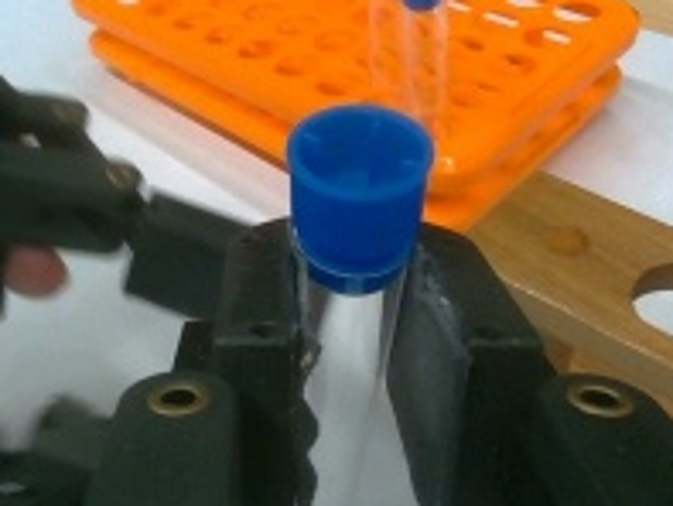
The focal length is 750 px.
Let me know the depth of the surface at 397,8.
223 millimetres

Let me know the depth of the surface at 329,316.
83 millimetres

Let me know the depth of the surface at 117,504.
55 millimetres

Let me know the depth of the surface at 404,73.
239 millimetres

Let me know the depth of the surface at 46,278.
180 millimetres

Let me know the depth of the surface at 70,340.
267 millimetres

